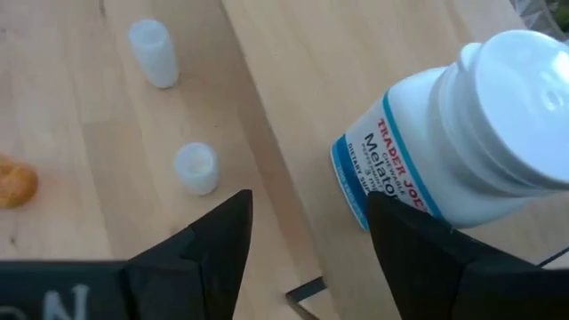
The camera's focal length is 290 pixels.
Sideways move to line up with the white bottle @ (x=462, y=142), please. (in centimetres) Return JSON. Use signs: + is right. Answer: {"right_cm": 3.8}
